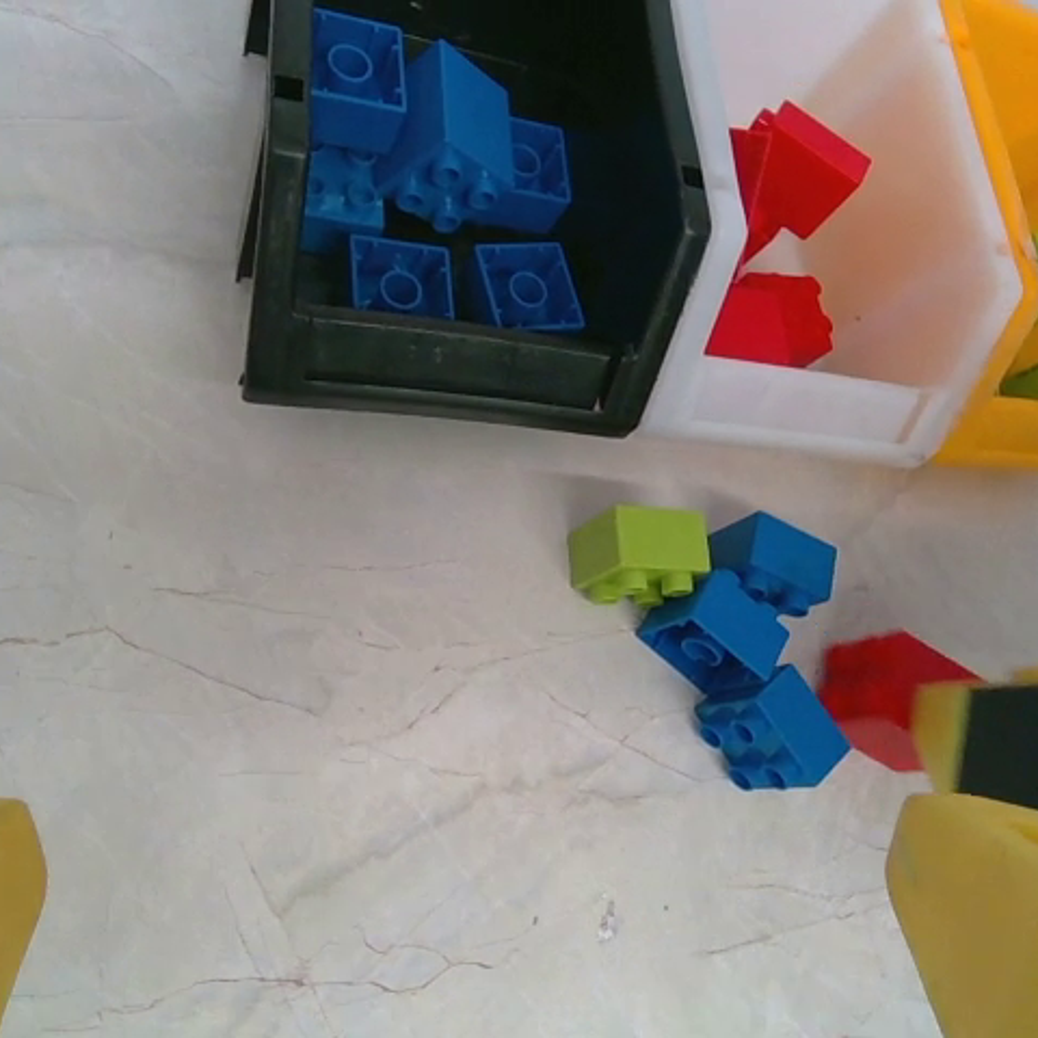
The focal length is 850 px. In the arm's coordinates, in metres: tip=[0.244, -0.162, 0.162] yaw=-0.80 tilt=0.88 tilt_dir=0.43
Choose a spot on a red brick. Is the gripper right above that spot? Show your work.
Red brick: pixel (883, 690)
Going straight down, the gripper lands at: (252, 844)
Offset right in the image ≈ 0.191 m
Offset up in the image ≈ 0.045 m
Image right, in the arm's axes = (cos(yaw), sin(yaw)) = (cos(-0.80), sin(-0.80)) = (0.697, -0.717)
Image up, in the arm's axes = (-sin(yaw), cos(yaw)) = (0.717, 0.697)
Move = offset right · image right + offset up · image up = 0.191 · (0.697, -0.717) + 0.045 · (0.717, 0.697) = (0.165, -0.106) m
New position = tip + move = (0.244, -0.162) + (0.165, -0.106) = (0.409, -0.268) m
Distance to move = √(0.165² + (-0.106)²) = 0.196 m
Lined up (within 0.02 m)? 0.196 ≥ 0.02, so no
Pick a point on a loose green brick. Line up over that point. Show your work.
Loose green brick: pixel (639, 550)
Going straight down, the gripper lands at: (252, 844)
Offset right in the image ≈ 0.100 m
Offset up in the image ≈ 0.080 m
Image right, in the arm's axes = (cos(yaw), sin(yaw)) = (cos(-0.80), sin(-0.80)) = (0.697, -0.717)
Image up, in the arm's axes = (-sin(yaw), cos(yaw)) = (0.717, 0.697)
Move = offset right · image right + offset up · image up = 0.100 · (0.697, -0.717) + 0.080 · (0.717, 0.697) = (0.127, -0.016) m
New position = tip + move = (0.244, -0.162) + (0.127, -0.016) = (0.371, -0.178) m
Distance to move = √(0.127² + (-0.016)²) = 0.128 m
Lined up before the move (within 0.02 m)? 0.128 ≥ 0.02, so no
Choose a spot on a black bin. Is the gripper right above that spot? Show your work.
Black bin: pixel (427, 368)
Going straight down, the gripper lands at: (252, 844)
Offset right in the image ≈ 0.033 m
Offset up in the image ≈ 0.124 m
Image right, in the arm's axes = (cos(yaw), sin(yaw)) = (cos(-0.80), sin(-0.80)) = (0.697, -0.717)
Image up, in the arm's axes = (-sin(yaw), cos(yaw)) = (0.717, 0.697)
Move = offset right · image right + offset up · image up = 0.033 · (0.697, -0.717) + 0.124 · (0.717, 0.697) = (0.112, 0.063) m
New position = tip + move = (0.244, -0.162) + (0.112, 0.063) = (0.356, -0.099) m
Distance to move = √(0.112² + 0.063²) = 0.129 m
Lined up (within 0.02 m)? 0.129 ≥ 0.02, so no
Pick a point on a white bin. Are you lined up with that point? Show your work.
White bin: pixel (900, 241)
Going straight down, the gripper lands at: (252, 844)
Offset right in the image ≈ 0.207 m
Offset up in the image ≈ 0.203 m
Image right, in the arm's axes = (cos(yaw), sin(yaw)) = (cos(-0.80), sin(-0.80)) = (0.697, -0.717)
Image up, in the arm's axes = (-sin(yaw), cos(yaw)) = (0.717, 0.697)
Move = offset right · image right + offset up · image up = 0.207 · (0.697, -0.717) + 0.203 · (0.717, 0.697) = (0.290, -0.007) m
New position = tip + move = (0.244, -0.162) + (0.290, -0.007) = (0.534, -0.169) m
Distance to move = √(0.290² + (-0.007)²) = 0.290 m
Lined up (within 0.02 m)? 0.290 ≥ 0.02, so no
